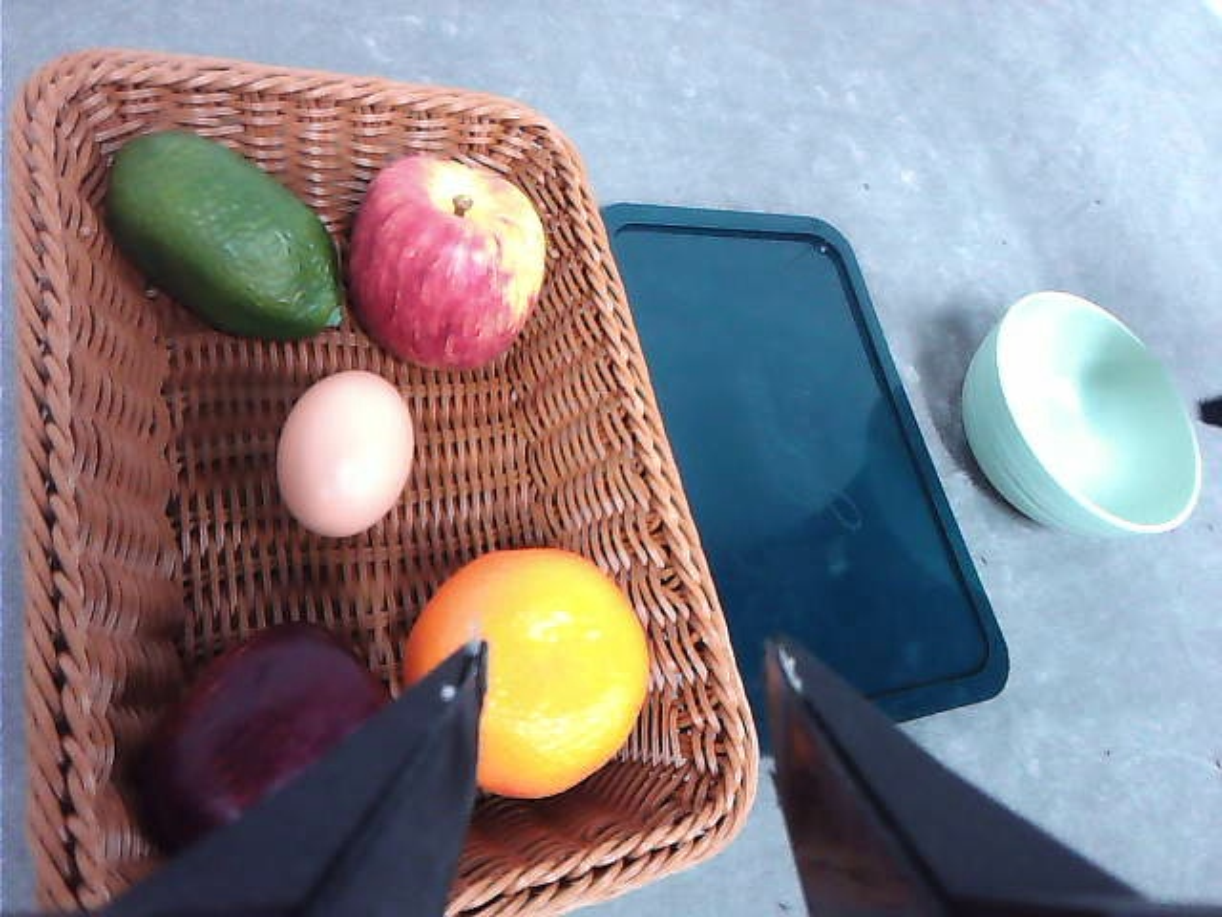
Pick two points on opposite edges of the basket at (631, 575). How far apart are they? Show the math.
Physical size: about 20.0 cm
Edges: (21, 492), (679, 471)
Size in the image = sqrt((679 - 21)^2 + (492 - 471)^2) = 658 px
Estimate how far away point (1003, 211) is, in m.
0.597
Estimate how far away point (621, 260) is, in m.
0.434
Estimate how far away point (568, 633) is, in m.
0.267
